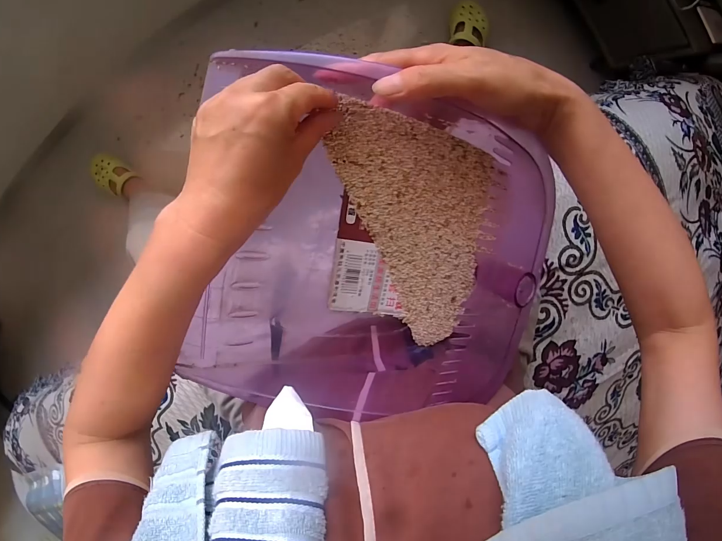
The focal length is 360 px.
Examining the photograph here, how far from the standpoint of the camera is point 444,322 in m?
0.316

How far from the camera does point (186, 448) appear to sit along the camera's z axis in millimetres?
197

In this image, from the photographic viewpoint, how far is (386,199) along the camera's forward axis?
27.5 centimetres

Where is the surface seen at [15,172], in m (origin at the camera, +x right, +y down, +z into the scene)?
(-1.080, -0.376, 0.731)

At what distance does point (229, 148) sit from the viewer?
0.173m

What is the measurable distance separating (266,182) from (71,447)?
9.33 inches

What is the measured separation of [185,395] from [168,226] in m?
0.418

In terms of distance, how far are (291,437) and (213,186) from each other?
14.2 cm

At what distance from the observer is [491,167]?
25.8 centimetres

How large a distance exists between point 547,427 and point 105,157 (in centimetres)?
97.6

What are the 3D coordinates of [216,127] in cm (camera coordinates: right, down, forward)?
(-7.3, -7.9, 17.1)

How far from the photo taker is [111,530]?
0.450 ft

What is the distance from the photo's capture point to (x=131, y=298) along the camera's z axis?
0.189 meters

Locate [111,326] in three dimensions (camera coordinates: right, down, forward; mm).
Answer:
(-160, 33, 190)

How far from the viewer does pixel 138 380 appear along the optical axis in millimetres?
199

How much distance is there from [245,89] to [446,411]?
0.713 ft

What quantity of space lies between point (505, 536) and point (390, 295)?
21.7cm

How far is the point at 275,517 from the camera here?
133 mm
